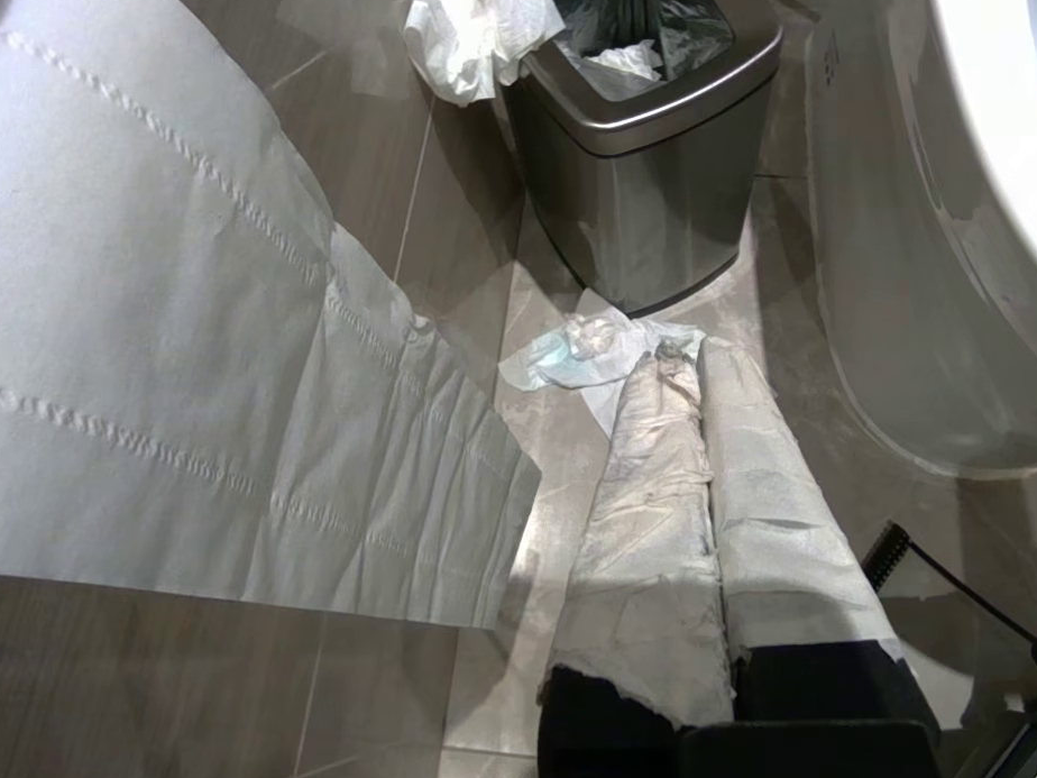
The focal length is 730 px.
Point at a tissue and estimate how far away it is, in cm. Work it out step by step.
Location: (474, 29)
Edge pixels: (407, 48), (534, 48)
Size in the image = 534 - 407 = 127 px
Physical size ≈ 8.9 cm
Distance = focal length * physical size / size in the image = 730 * 8.9 / 127 = 51.2 cm
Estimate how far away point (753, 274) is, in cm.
79.1
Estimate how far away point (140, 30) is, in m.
0.124
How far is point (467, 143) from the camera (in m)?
0.630
